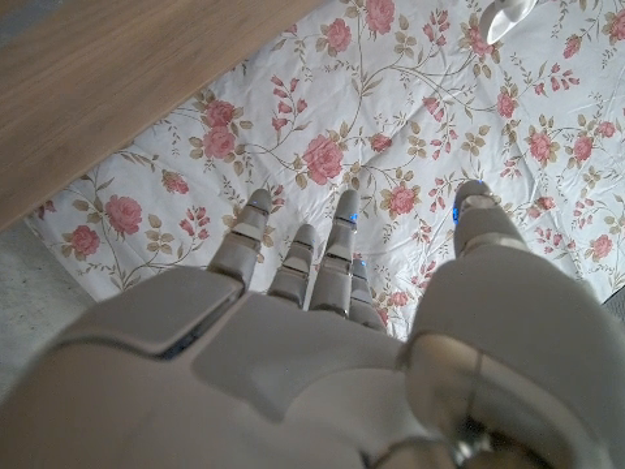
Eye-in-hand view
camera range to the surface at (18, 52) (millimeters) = 319
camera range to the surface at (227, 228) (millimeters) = 604
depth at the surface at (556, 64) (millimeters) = 545
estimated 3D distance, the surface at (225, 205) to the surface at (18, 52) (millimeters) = 316
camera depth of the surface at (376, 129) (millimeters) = 577
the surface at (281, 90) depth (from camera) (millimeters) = 566
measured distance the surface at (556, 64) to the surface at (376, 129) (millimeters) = 405
